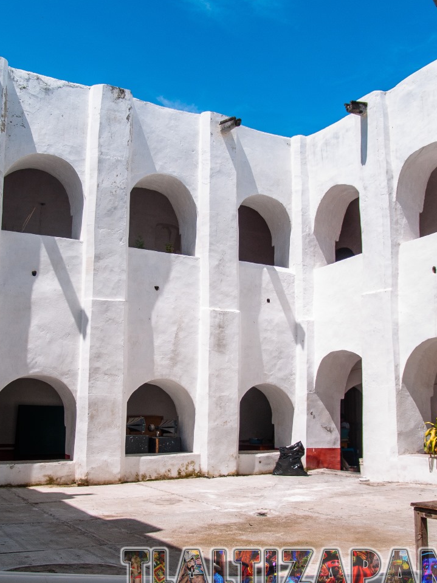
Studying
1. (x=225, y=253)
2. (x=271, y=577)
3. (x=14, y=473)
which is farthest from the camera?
(x=225, y=253)

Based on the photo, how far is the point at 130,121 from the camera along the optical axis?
1456cm

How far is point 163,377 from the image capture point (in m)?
14.5

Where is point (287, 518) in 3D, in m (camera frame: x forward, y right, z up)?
(9.21, 0.98, -3.23)

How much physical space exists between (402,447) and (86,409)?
6.56m

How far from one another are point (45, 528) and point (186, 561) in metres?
3.43

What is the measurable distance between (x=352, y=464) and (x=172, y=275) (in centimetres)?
783

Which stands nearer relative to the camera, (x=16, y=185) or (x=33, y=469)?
(x=33, y=469)

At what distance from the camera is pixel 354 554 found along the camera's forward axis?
664 cm

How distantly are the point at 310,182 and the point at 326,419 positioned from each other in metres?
6.00

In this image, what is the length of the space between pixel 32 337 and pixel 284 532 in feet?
23.5

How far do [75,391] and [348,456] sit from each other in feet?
28.1

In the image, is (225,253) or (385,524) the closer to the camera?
(385,524)

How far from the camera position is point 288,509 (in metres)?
10.1

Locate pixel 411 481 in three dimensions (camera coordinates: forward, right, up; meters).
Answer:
(13.11, 3.92, -3.84)

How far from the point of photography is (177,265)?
15.1m

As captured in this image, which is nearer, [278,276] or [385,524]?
[385,524]

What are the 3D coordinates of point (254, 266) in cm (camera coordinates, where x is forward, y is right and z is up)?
(1595, 89, 60)

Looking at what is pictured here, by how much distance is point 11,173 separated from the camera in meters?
15.7

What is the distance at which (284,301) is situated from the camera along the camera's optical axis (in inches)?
639

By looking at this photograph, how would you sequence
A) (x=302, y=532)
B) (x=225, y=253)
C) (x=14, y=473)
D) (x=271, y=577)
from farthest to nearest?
(x=225, y=253) > (x=14, y=473) > (x=302, y=532) > (x=271, y=577)

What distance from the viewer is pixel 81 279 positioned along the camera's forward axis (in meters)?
13.8

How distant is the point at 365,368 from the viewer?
1434cm
